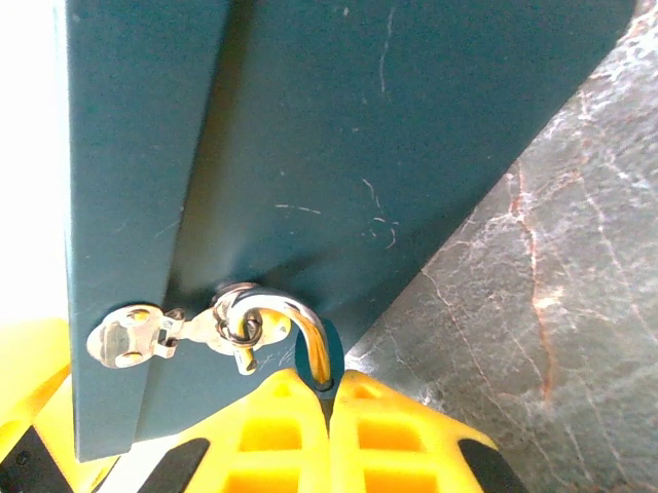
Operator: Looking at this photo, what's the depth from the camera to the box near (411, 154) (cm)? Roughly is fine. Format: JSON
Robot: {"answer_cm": 7}
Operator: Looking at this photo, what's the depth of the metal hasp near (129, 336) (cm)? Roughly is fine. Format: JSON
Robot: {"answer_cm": 8}
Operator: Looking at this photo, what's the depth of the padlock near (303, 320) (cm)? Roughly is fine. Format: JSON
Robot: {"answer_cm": 8}
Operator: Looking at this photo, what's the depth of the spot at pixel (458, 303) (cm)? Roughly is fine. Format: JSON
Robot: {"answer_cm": 9}
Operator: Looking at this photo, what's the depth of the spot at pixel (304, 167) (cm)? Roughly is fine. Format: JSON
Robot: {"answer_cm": 7}
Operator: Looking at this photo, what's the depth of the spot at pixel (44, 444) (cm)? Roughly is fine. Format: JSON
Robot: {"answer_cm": 19}
